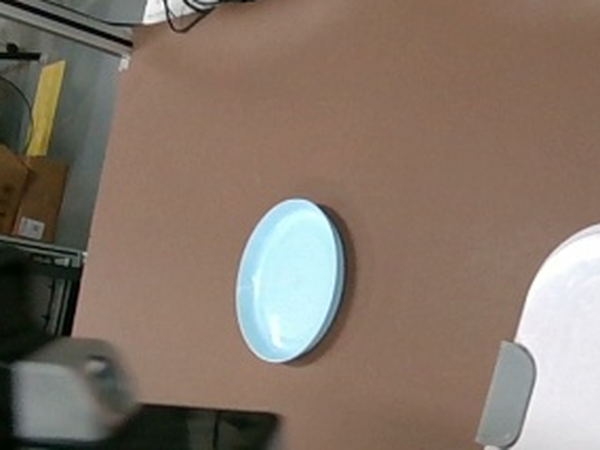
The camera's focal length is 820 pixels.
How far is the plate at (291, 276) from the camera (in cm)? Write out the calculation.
Real size ≈ 18.1 cm
Opposite edges: (290, 200), (290, 360)
Size in the image = 360 − 200 = 160 px
Depth = focal length × real size / size in the image = 820 × 18.1 / 160 = 92.8 cm
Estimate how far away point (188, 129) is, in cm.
118.0
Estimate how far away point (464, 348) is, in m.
0.730
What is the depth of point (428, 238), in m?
0.787
